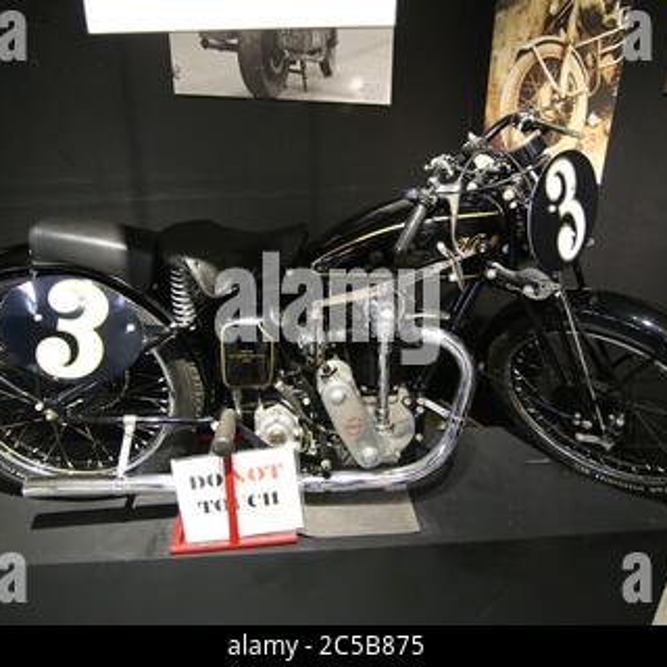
Tell me the actual length of the black and white photo @ <286, 63>. A rough figure will do. Tell me briefly.
Answer:
Estimated 0.7 m.
What is the Euclidean distance between the display platform @ <426, 574> and the black and white photo @ <286, 63>? A rough figure will do. Tell me briefly.
Answer:
roughly 1.5 m
how far apart the exhaust pipe @ <305, 482> and the front fork @ <572, 355>
A rough figure will do. Tell me briefly.
Answer:
~0.7 m
